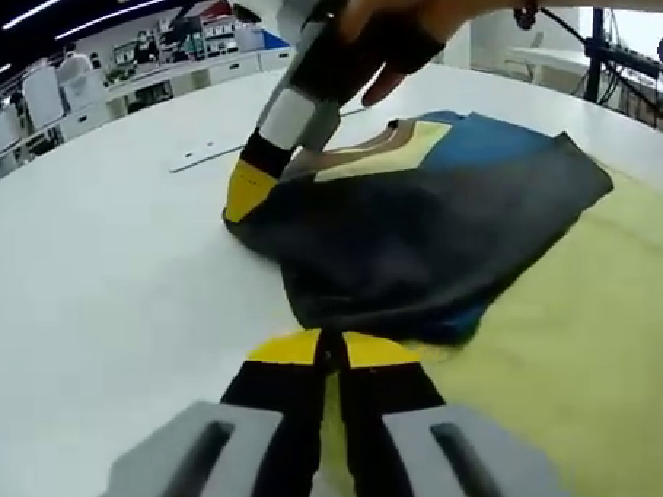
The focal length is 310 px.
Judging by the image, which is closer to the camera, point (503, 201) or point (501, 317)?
point (501, 317)

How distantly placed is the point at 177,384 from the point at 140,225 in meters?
0.17

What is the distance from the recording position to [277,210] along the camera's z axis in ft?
0.69

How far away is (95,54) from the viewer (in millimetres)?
3604

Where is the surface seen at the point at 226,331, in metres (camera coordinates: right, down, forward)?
(-0.055, 0.046, 0.155)

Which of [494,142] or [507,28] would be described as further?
[507,28]

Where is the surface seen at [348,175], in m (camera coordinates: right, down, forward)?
(0.013, -0.055, 0.229)

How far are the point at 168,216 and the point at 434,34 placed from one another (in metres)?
0.25

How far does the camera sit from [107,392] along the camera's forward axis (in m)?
0.12

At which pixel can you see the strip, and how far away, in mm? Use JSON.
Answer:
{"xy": [204, 158], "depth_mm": 328}

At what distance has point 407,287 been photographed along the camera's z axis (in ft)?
0.49

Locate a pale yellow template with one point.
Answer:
(605,343)

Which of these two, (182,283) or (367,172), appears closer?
(182,283)

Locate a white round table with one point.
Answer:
(66, 299)

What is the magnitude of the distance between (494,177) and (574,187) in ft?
0.26

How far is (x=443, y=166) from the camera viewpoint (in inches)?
9.12

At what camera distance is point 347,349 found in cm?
10.5

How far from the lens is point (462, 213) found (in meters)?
0.19

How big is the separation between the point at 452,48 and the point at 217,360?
4418mm

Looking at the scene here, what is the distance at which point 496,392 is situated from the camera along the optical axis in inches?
4.34

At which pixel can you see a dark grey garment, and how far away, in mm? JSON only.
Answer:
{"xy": [432, 245], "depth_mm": 169}
